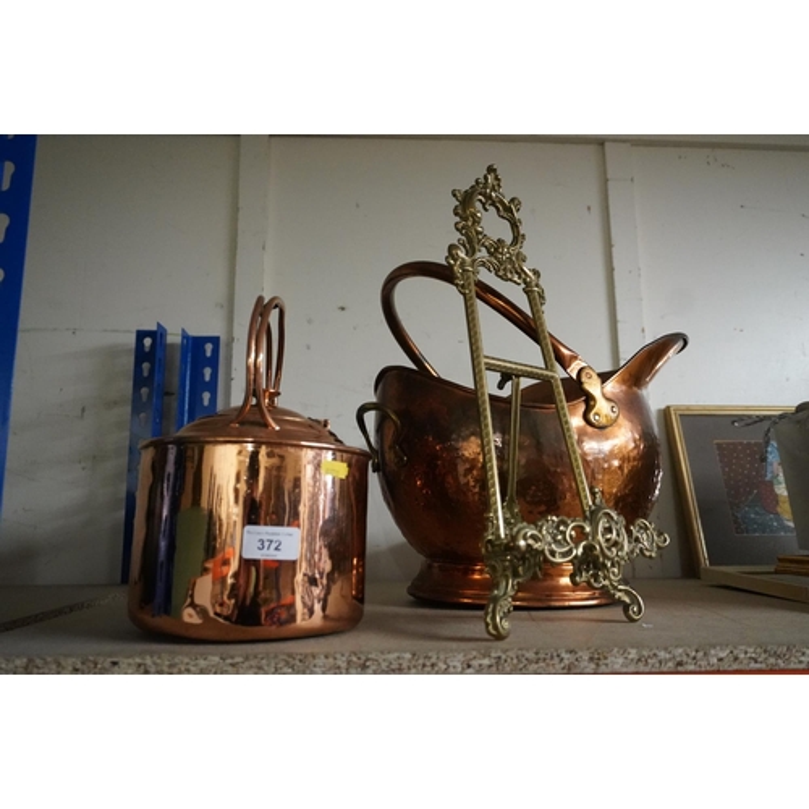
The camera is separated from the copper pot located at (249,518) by 60 centimeters.
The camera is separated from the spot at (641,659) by 56 centimeters.
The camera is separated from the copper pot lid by 64 centimeters.
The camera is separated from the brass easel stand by 65 centimeters.
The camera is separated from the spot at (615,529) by 62 centimeters.
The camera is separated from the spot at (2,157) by 73 centimeters.
